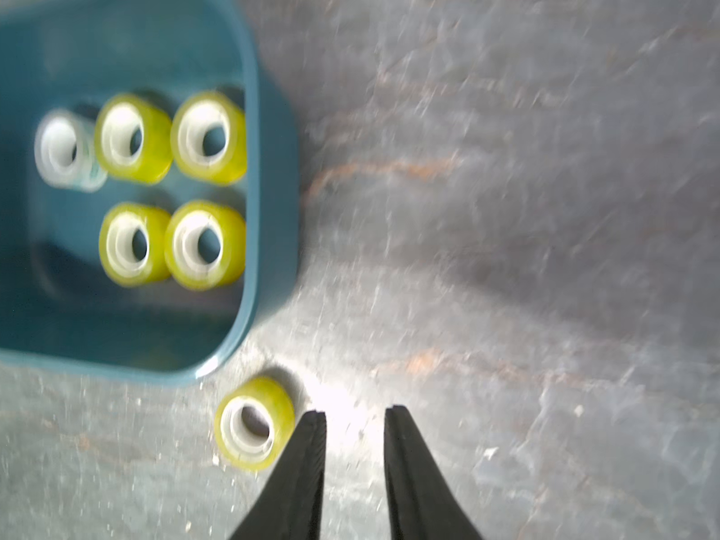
Please tell me the depth of the point at (634, 353) as seen from the camera. Around 5.8 in
Say whether the point at (541, 375) is located less than 10 in from the camera that shot this. (Y/N) Y
What's the distance from my viewpoint to the point at (573, 355)? Around 6.0 in
The point at (508, 446) is how far from the point at (573, 355)? Around 2.2 in
What's the z-distance of the point at (159, 312) from the camera? Around 8.2 in
Distance from camera to the point at (525, 42): does it exceed 3.8 in? (Y/N) Y
